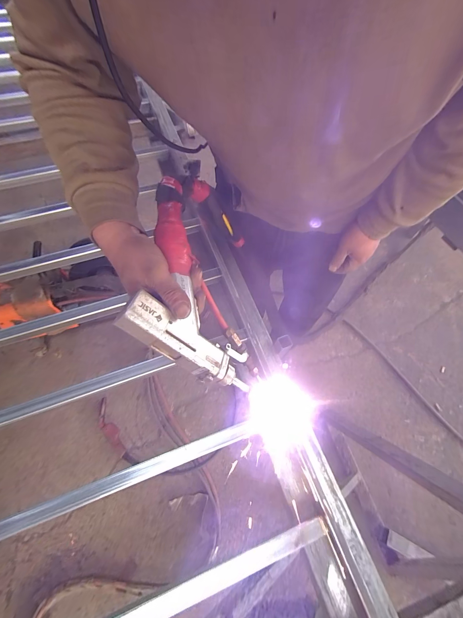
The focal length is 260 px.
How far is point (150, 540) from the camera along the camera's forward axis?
962 millimetres

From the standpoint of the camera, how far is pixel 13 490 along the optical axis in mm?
1039

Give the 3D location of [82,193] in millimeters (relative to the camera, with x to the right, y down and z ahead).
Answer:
(-174, -135, 302)

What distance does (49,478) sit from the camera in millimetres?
1055

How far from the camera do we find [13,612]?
0.892m

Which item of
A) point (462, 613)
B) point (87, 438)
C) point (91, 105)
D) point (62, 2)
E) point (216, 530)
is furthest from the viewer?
point (87, 438)

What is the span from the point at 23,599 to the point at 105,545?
0.297 metres

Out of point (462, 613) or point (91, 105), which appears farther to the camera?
point (462, 613)

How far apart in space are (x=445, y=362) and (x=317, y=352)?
0.624 meters

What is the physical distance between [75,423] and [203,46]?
136.3 centimetres

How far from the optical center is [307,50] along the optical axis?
0.190 m

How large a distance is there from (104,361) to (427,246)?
76.72 inches

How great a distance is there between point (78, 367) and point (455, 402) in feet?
5.678

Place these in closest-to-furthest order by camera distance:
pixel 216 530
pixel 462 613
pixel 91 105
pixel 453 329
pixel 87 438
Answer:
pixel 91 105 < pixel 462 613 < pixel 216 530 < pixel 87 438 < pixel 453 329

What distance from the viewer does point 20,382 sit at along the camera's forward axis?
1.208m

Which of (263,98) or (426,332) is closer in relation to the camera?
(263,98)

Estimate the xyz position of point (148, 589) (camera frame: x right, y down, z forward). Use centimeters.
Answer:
(-29.2, 98.8, 90.8)

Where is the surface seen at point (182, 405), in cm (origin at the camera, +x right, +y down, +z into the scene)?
(-22.1, 43.4, 115.6)

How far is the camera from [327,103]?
216 mm

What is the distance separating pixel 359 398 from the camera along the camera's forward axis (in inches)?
46.05

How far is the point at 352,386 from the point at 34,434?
1.443 m

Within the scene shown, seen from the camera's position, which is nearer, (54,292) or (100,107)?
(100,107)

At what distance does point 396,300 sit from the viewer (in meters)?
1.391
